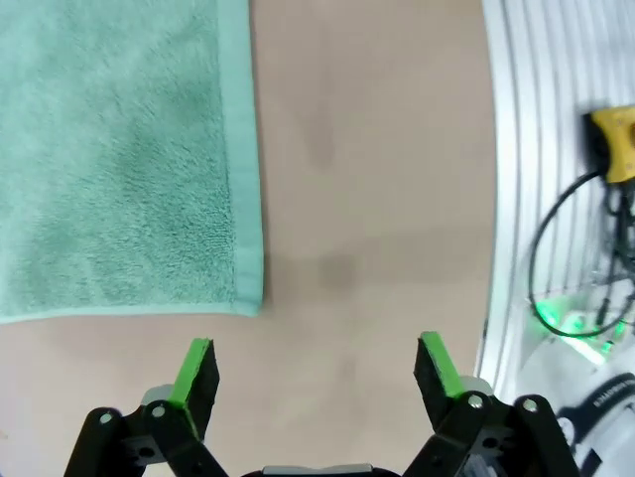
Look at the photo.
more distant of the surface at x=277, y=436 / the surface at x=86, y=193: the surface at x=277, y=436
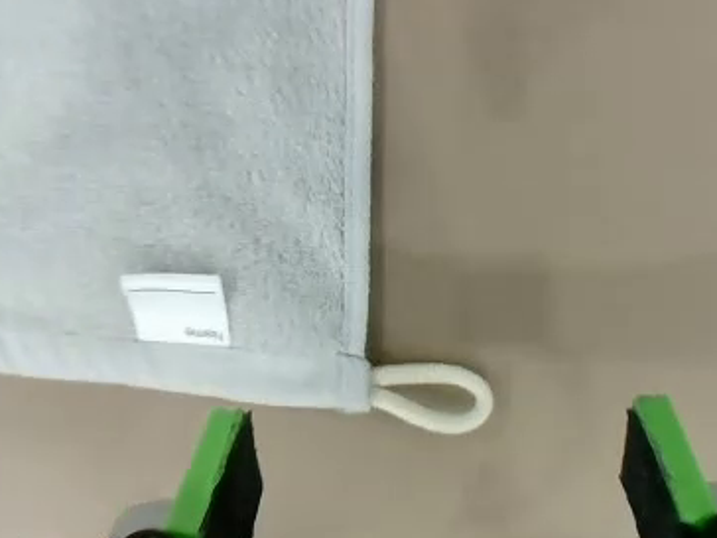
more distant of the surface at x=166, y=8 / the surface at x=544, y=515: the surface at x=544, y=515
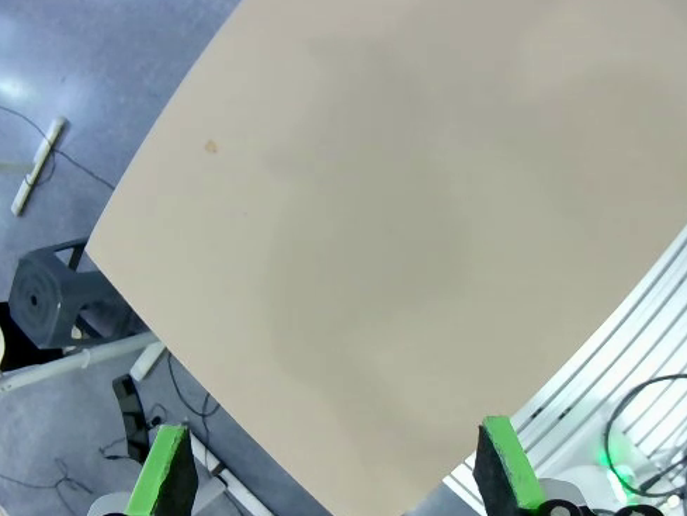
more distant of the surface at x=550, y=159 / the surface at x=207, y=138: the surface at x=207, y=138
